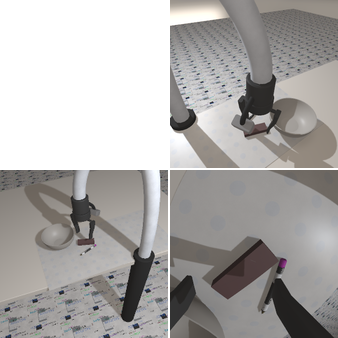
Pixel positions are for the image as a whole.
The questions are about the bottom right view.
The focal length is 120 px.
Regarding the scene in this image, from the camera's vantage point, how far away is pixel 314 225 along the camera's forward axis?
132mm

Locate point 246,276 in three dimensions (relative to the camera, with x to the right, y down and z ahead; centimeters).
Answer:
(-0.8, 2.6, 12.9)

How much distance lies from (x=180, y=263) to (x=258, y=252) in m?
0.102

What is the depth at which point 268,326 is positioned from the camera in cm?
20.1

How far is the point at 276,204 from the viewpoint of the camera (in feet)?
0.386

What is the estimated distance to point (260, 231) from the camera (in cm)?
12.7

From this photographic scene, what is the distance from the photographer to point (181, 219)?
0.109m

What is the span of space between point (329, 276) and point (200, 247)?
0.205m

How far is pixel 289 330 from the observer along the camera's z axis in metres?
0.067

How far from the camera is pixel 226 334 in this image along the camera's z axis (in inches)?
7.88

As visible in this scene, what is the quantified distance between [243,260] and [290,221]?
70 millimetres

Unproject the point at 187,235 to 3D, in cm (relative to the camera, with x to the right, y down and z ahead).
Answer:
(-7.7, -2.2, 11.7)

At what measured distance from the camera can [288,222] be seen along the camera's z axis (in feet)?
0.417

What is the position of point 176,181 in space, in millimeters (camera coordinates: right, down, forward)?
(-87, -84, 92)

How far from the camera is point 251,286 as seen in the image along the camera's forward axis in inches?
6.07

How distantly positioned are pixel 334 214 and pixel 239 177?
0.442 ft
